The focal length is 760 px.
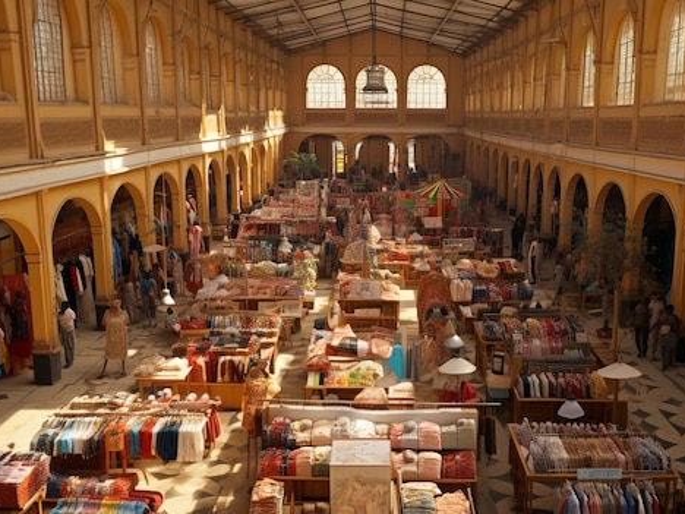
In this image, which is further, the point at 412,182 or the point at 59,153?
the point at 412,182

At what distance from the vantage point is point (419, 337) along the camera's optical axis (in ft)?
52.6

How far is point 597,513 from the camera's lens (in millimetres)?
9378

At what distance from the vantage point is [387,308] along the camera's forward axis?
18609 mm

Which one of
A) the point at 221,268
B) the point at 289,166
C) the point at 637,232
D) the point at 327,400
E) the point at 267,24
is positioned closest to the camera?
the point at 327,400

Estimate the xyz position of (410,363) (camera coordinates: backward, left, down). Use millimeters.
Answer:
(-14742, -1334, 2092)

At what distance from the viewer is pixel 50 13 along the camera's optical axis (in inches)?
674

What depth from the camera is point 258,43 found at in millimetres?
40767

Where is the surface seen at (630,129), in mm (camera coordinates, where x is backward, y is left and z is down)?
(-19254, -7455, -3302)

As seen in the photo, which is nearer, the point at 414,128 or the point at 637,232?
the point at 637,232

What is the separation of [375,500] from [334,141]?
5046cm

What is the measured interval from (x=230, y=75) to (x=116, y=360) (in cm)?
2053

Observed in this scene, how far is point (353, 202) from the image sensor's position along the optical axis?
1356 inches

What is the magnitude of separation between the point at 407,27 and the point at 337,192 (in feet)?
43.3

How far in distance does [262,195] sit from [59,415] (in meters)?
32.8

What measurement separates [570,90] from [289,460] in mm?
18219

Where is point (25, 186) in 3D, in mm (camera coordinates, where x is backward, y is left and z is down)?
(-14669, 6012, -1335)

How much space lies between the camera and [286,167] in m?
50.0

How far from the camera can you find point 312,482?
10.8 meters

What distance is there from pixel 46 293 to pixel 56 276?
2.25 m

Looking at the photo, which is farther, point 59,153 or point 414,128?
point 414,128

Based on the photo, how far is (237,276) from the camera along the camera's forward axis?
71.5ft

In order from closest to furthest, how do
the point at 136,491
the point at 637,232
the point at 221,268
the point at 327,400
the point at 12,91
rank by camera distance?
the point at 136,491
the point at 327,400
the point at 12,91
the point at 637,232
the point at 221,268
